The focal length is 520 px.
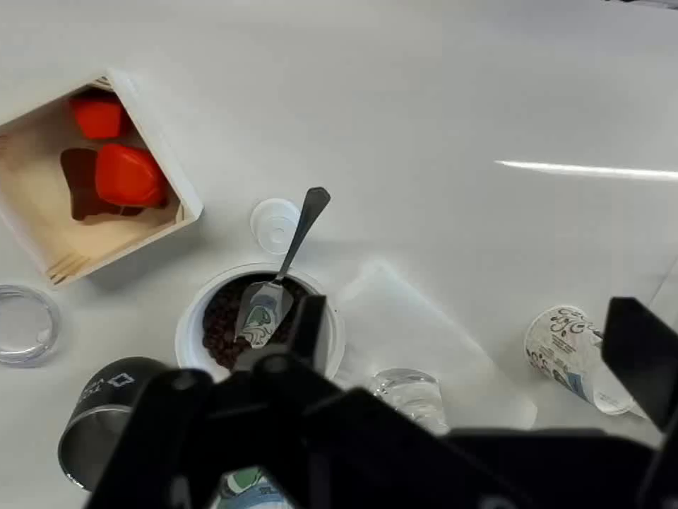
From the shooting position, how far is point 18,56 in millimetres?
451

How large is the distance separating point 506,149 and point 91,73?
1.302ft

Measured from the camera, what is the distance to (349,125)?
1.649ft

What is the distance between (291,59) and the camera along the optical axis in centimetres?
48.1

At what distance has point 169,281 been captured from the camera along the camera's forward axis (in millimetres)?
517

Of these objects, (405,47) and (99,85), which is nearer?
(99,85)

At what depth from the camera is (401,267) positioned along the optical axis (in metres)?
0.55

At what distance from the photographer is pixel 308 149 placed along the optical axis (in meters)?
0.50

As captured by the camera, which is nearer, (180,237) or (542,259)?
(180,237)

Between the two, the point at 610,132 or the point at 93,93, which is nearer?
the point at 93,93

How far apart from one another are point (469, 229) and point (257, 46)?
0.28 metres

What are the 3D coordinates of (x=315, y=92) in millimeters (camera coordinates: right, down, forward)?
(-22, -153, 491)

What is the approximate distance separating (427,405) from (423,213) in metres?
0.20

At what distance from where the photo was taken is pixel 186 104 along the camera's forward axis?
47.8cm

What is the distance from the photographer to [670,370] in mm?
123

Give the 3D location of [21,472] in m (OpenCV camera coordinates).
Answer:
(-0.322, 0.222, 0.545)

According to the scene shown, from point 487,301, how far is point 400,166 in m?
0.18

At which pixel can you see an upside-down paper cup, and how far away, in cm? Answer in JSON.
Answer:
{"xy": [565, 353], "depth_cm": 54.5}
